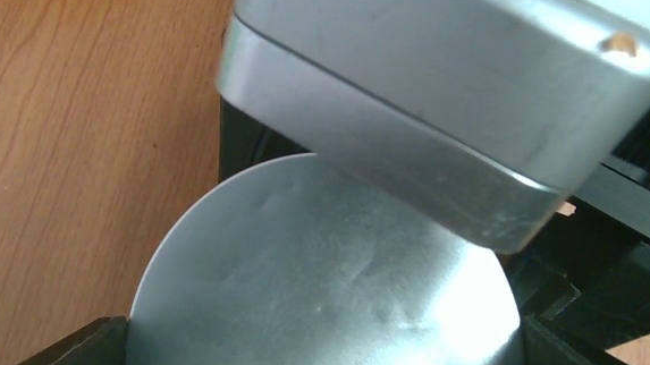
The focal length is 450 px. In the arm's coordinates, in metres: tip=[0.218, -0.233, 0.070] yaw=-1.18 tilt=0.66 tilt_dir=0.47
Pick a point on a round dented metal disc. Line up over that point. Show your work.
Round dented metal disc: pixel (315, 321)
Going straight down, the gripper lands at: (321, 346)
Offset right in the picture ~ -0.001 m
Offset up in the picture ~ 0.006 m
Picture right, in the arm's axes = (cos(yaw), sin(yaw)) = (cos(-1.18), sin(-1.18)) = (0.381, -0.925)
Picture up, in the arm's axes = (-sin(yaw), cos(yaw)) = (0.925, 0.381)
Move = offset right * picture right + offset up * picture up = -0.001 * (0.381, -0.925) + 0.006 * (0.925, 0.381) = (0.005, 0.003) m
New position = tip + move = (0.218, -0.233) + (0.005, 0.003) = (0.223, -0.230) m
Distance to move = sqrt(0.005**2 + 0.003**2) = 0.006 m
Already lined up (within 0.02 m)? 0.006 < 0.02, so yes
